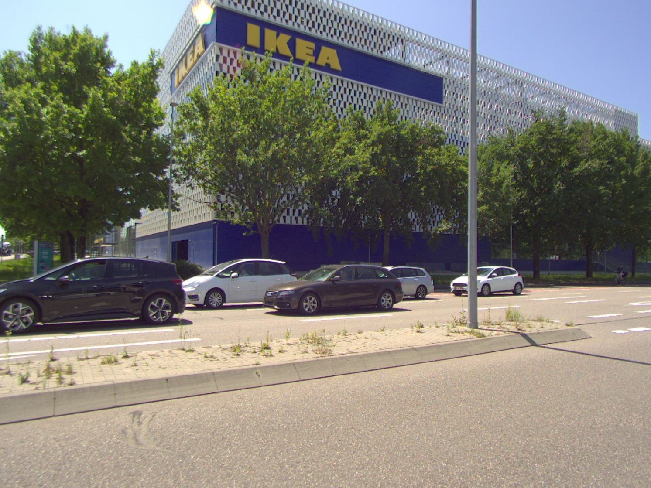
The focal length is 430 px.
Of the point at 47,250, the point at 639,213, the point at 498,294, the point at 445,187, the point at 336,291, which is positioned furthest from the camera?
the point at 639,213

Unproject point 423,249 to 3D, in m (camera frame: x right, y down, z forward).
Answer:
(12.33, 0.74, 55.87)

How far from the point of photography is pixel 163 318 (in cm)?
976

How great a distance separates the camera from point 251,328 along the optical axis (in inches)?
341

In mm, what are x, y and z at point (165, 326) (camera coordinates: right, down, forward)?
(-3353, 1656, 8723)

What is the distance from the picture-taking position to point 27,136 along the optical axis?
20.8 metres

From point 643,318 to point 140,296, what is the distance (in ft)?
39.5

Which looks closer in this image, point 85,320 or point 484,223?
point 85,320

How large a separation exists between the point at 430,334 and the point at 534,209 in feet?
125

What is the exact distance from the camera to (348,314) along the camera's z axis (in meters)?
11.2

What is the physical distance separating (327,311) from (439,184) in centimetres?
2059

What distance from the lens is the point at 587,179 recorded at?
41908mm

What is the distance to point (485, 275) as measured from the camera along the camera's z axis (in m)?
21.7

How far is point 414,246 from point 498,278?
3288 centimetres

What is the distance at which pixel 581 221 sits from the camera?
41.6m

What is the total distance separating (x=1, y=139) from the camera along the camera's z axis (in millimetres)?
21460

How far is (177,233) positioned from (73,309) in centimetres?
4317

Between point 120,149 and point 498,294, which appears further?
point 120,149

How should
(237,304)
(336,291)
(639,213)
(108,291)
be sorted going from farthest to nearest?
(639,213), (237,304), (336,291), (108,291)

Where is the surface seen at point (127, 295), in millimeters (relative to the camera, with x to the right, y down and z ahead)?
(-4421, 1095, 9267)

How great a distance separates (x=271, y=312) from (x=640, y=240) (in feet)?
221

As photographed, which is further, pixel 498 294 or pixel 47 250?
pixel 47 250

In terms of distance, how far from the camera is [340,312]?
38.2 ft
